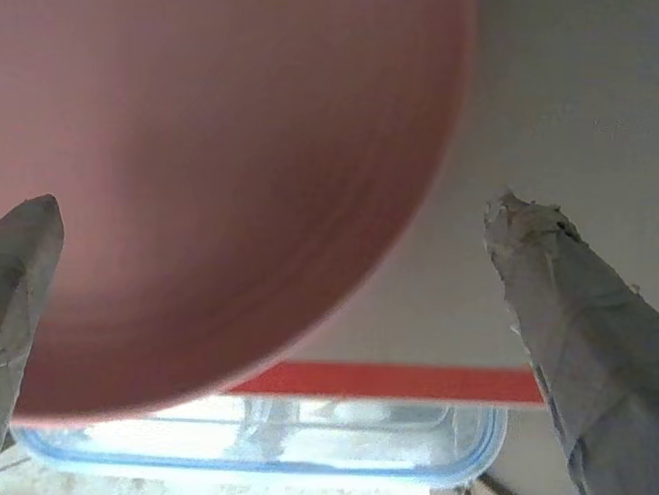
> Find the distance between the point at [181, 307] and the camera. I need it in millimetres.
~151 mm
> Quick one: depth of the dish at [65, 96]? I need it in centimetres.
~16.1 cm
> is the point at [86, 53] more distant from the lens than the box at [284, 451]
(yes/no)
no
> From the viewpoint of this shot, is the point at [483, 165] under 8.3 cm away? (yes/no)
no
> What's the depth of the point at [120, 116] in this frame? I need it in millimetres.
~163 mm
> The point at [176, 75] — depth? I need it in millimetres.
~167 mm
